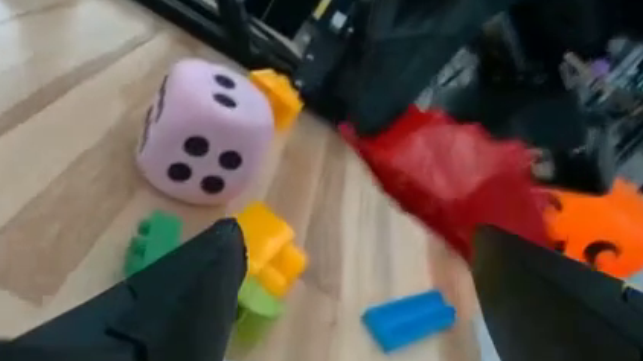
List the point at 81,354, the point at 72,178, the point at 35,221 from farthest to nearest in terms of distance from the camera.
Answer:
1. the point at 72,178
2. the point at 35,221
3. the point at 81,354

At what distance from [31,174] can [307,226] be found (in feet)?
0.70

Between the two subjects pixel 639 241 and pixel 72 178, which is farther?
pixel 639 241

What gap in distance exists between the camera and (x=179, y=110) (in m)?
0.32

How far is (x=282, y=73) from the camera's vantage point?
1.955ft

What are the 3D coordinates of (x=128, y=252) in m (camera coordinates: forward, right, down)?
(0.288, -0.112, 0.041)

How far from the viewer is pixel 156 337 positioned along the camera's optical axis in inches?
2.49

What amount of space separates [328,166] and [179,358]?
1.493ft

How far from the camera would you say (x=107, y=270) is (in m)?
0.29

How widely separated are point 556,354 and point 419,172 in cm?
6.3

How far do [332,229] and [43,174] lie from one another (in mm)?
235

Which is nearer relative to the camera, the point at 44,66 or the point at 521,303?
the point at 521,303

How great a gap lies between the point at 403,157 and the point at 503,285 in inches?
2.13

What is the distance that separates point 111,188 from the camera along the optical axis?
334mm

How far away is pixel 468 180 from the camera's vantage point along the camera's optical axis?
0.405ft

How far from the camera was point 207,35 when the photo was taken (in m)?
0.58

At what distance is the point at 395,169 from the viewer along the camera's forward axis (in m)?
0.14

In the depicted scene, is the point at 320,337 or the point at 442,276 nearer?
the point at 320,337

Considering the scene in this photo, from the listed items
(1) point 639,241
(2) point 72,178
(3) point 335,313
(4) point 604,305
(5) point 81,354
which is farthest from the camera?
(1) point 639,241

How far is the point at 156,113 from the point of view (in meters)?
0.34

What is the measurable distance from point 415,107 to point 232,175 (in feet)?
0.73

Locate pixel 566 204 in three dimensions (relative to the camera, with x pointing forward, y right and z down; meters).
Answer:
(0.495, 0.241, 0.024)

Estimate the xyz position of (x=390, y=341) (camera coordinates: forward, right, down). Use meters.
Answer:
(0.362, 0.049, 0.115)
